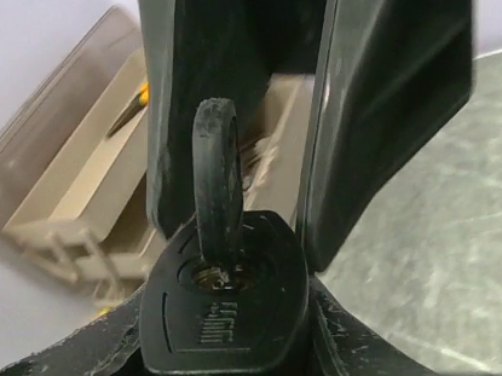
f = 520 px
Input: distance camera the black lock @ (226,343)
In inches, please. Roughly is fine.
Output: About 3 inches.
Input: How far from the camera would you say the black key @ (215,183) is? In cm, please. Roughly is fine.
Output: About 9 centimeters.
